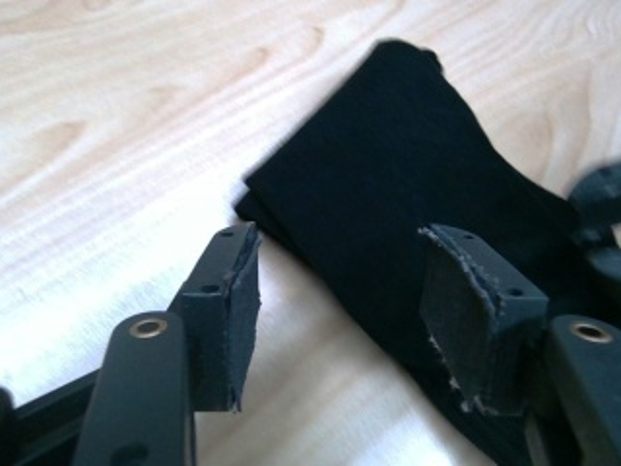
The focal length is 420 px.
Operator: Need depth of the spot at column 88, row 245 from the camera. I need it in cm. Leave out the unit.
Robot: 12.3
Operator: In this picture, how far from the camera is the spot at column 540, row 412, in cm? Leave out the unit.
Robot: 6.9
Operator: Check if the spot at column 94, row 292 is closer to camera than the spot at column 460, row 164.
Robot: Yes
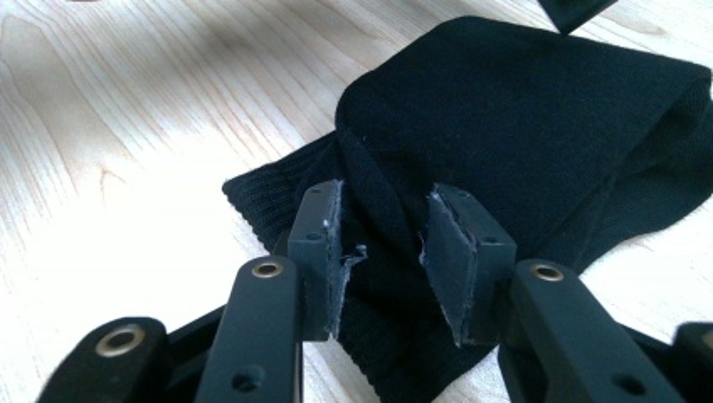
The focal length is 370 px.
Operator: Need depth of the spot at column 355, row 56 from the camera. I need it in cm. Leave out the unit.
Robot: 16.5
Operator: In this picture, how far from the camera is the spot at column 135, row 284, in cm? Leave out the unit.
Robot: 12.4
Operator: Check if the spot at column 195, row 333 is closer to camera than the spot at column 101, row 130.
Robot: Yes
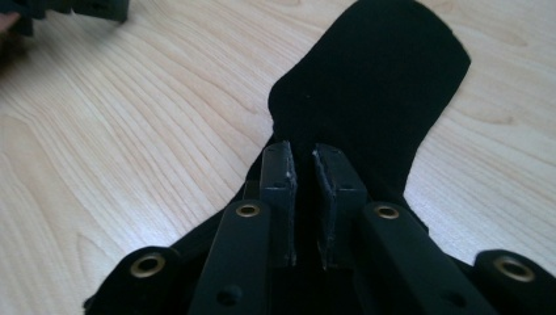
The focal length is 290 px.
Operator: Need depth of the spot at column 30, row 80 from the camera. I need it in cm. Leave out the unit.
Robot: 22.7
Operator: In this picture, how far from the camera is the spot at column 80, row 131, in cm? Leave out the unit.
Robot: 19.9
